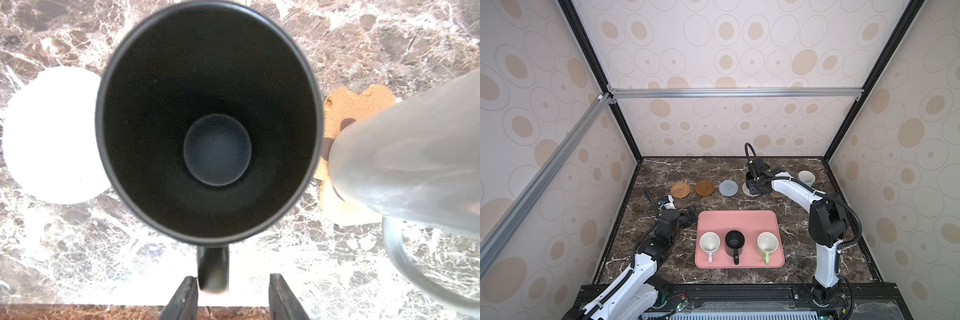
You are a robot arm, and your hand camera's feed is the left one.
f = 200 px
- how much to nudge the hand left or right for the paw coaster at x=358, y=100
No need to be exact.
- Right: 12 cm
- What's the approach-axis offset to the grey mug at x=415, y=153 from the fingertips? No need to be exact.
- 3 cm
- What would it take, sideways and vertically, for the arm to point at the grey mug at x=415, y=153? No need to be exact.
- Right: 9 cm / up: 5 cm
